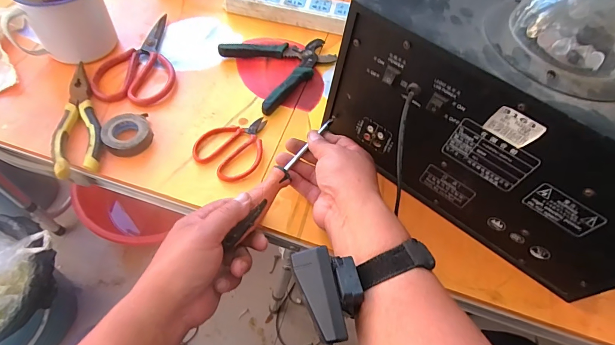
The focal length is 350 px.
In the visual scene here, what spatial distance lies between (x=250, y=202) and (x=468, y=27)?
254 mm

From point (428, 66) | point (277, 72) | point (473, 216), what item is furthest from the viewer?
point (277, 72)

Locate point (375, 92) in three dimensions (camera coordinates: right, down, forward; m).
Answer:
(0.071, -0.084, 0.374)

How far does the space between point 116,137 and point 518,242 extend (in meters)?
0.471

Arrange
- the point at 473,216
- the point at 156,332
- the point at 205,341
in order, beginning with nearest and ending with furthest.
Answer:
the point at 156,332, the point at 473,216, the point at 205,341

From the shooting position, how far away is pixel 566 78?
0.923 ft

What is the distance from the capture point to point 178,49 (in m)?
0.530

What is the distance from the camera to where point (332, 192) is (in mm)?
334

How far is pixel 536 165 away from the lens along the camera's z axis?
1.025 feet

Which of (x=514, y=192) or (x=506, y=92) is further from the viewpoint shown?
(x=514, y=192)

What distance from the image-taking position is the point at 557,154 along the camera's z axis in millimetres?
294

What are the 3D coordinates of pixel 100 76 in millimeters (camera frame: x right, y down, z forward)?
(-287, -133, 478)

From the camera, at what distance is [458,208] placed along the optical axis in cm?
40.3

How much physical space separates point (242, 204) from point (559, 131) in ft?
0.887

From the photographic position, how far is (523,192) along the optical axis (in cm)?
33.8

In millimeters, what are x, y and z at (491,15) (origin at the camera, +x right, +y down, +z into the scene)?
(166, -142, 325)

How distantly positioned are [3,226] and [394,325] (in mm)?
769

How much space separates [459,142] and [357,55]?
5.22 inches

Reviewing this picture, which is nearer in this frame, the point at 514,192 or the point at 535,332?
the point at 514,192

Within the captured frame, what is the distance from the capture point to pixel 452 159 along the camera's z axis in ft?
1.204

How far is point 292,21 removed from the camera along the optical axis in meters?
0.581

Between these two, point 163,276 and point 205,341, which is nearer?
point 163,276

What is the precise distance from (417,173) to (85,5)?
1.547ft
